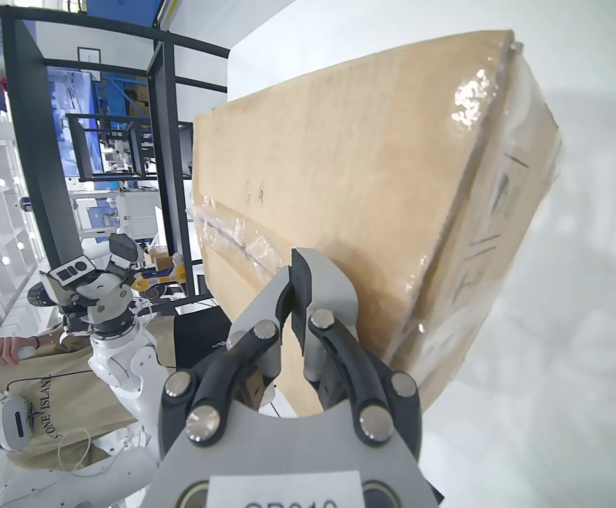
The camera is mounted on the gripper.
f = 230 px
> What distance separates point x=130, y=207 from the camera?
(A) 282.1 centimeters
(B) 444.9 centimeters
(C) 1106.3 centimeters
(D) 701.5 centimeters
(A) 282.1 centimeters
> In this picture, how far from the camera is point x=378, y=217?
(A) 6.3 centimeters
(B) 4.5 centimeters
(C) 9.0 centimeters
(C) 9.0 centimeters
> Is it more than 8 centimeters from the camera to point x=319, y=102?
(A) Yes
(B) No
(A) Yes
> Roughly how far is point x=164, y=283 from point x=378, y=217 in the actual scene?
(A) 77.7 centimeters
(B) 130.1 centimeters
(A) 77.7 centimeters
